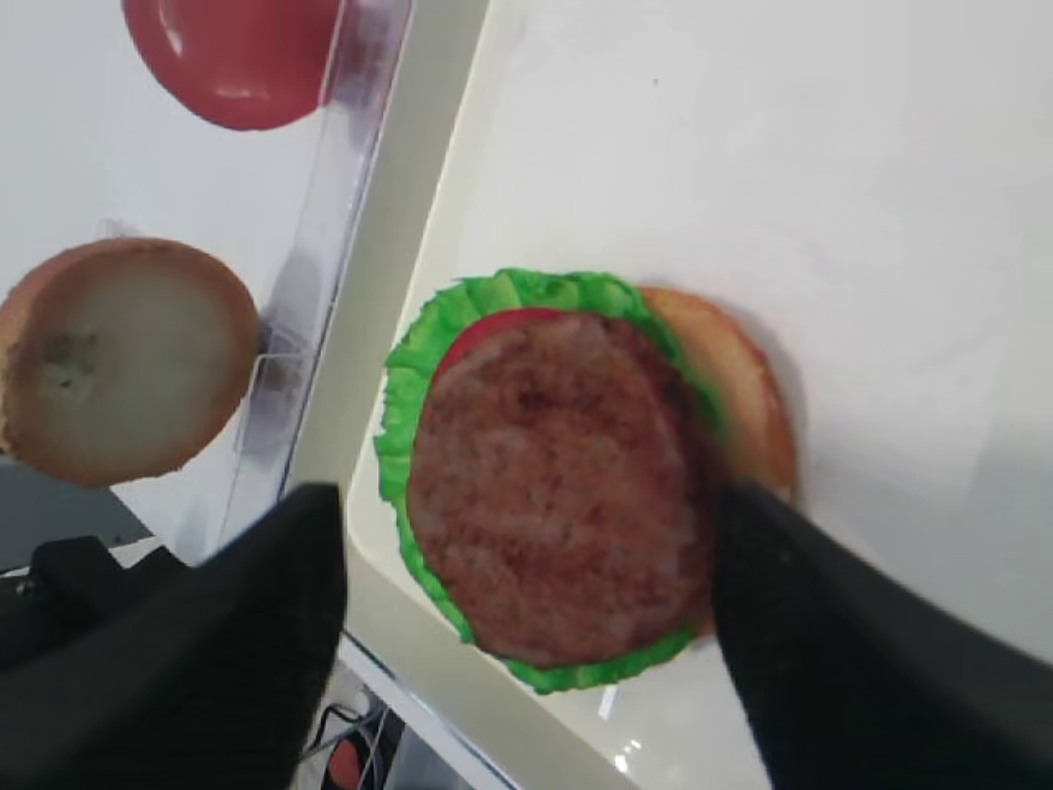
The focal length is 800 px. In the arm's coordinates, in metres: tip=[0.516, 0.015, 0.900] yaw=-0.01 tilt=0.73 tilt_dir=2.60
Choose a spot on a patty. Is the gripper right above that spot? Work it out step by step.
Patty: at (568, 473)
Spot straight below the gripper: (759, 464)
Error right in the picture: about -0.042 m
Error up in the picture: about -0.004 m
Picture right, in the arm's axes = (cos(yaw), sin(yaw)) = (cos(-0.01), sin(-0.01)) = (1.000, -0.010)
Picture up, in the arm's axes = (-sin(yaw), cos(yaw)) = (0.010, 1.000)
Move = error right * picture right + error up * picture up = -0.042 * (1.000, -0.010) + (-0.004) * (0.010, 1.000) = (-0.042, -0.004) m
Goal = tip + move = (0.516, 0.015) + (-0.042, -0.004) = (0.474, 0.011) m
Length of the move = sqrt((-0.042)^2 + (-0.004)^2) = 0.042 m
Lined up (within 0.02 m)? 0.042 >= 0.02, so no
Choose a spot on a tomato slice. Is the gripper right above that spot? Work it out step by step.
Tomato slice: at (491, 325)
Spot straight below the gripper: (759, 464)
Error right in the picture: about -0.069 m
Error up in the picture: about 0.034 m
Picture right, in the arm's axes = (cos(yaw), sin(yaw)) = (cos(-0.01), sin(-0.01)) = (1.000, -0.010)
Picture up, in the arm's axes = (-sin(yaw), cos(yaw)) = (0.010, 1.000)
Move = error right * picture right + error up * picture up = -0.069 * (1.000, -0.010) + 0.034 * (0.010, 1.000) = (-0.069, 0.035) m
Goal = tip + move = (0.516, 0.015) + (-0.069, 0.035) = (0.447, 0.050) m
Length of the move = sqrt((-0.069)^2 + 0.035^2) = 0.077 m
Lined up (within 0.02 m)? 0.077 >= 0.02, so no
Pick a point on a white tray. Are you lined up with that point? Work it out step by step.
White tray: at (828, 165)
Spot straight below the gripper: (759, 464)
Error right in the picture: about 0.009 m
Error up in the picture: about 0.074 m
Picture right, in the arm's axes = (cos(yaw), sin(yaw)) = (cos(-0.01), sin(-0.01)) = (1.000, -0.010)
Picture up, in the arm's axes = (-sin(yaw), cos(yaw)) = (0.010, 1.000)
Move = error right * picture right + error up * picture up = 0.009 * (1.000, -0.010) + 0.074 * (0.010, 1.000) = (0.010, 0.074) m
Goal = tip + move = (0.516, 0.015) + (0.010, 0.074) = (0.526, 0.089) m
Length of the move = sqrt(0.010^2 + 0.074^2) = 0.075 m
Lined up (within 0.02 m)? 0.075 >= 0.02, so no
